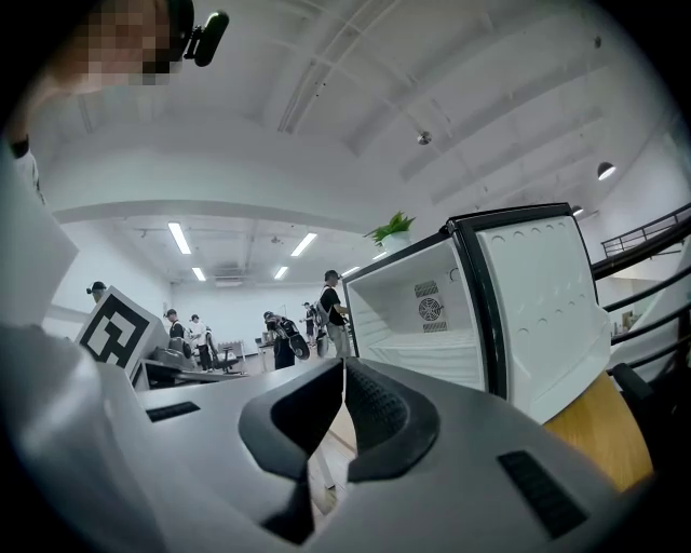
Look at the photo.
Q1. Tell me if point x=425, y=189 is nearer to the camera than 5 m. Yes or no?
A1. Yes

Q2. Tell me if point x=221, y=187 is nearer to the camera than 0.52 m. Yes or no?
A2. No

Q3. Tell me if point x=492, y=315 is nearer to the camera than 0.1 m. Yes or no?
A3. No

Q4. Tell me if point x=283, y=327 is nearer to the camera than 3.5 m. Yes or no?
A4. Yes

